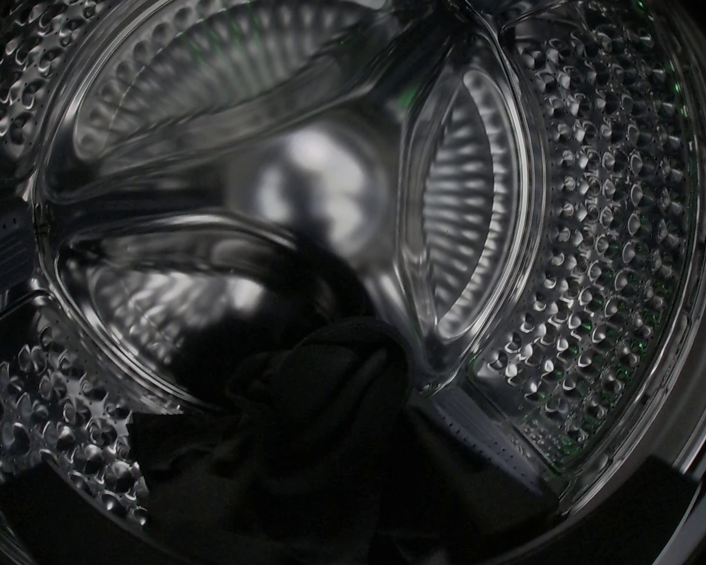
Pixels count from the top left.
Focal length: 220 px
Q1. Could you check if the spot at (432, 137) is closer to the camera than 10 inches? Reply YES or NO.
A1. YES

Q2. Which one is more in the foreground, the spot at (488, 365) or the spot at (210, 353)? Answer in a sentence.
A2. That's the spot at (210, 353).

Q3. Tell me if the spot at (174, 366) is nearer to the camera than 3 inches. Reply YES or NO.
A3. NO

Q4. What's farther from the viewpoint: the spot at (241, 233) or the spot at (523, 387)? Tell me briefly.
A4. Probably the spot at (523, 387).

Q5. How far is the spot at (495, 313) from where the picture was taken? Tell me briefly.
A5. About 10.0 inches from the camera.

Q6. Straight-line distance, the spot at (174, 366) to the spot at (241, 233)? Tell me briefly.
A6. Around 5.7 inches.

Q7. Not the pixel distance, the real one: how far is the spot at (523, 387) from the spot at (488, 365)? Answer in a sentence.
A7. That's roughly 2.1 inches.

